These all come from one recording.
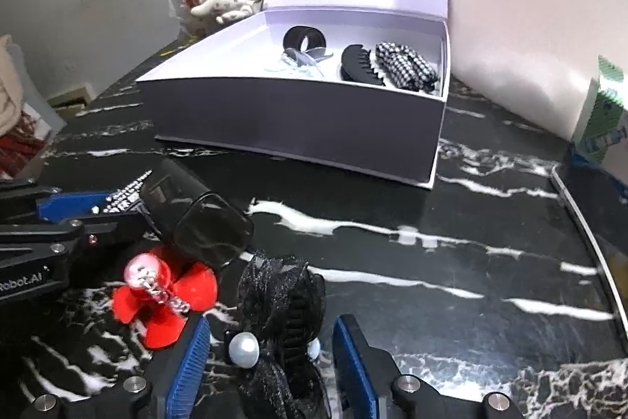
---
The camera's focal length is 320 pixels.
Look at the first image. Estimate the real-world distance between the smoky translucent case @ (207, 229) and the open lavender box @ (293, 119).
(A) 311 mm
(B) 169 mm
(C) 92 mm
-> (C) 92 mm
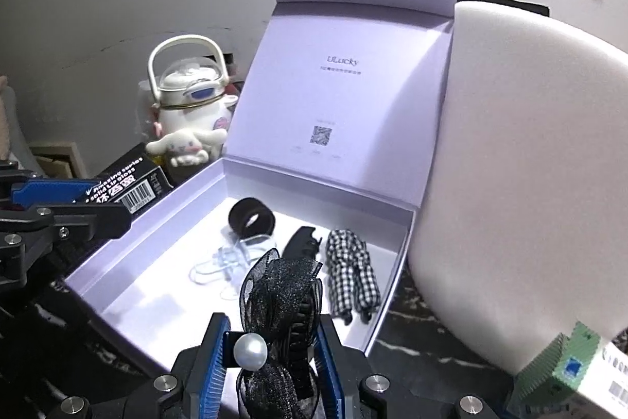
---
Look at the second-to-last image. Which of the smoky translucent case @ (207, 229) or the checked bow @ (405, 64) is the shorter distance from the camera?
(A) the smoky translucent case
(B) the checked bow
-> (A) the smoky translucent case
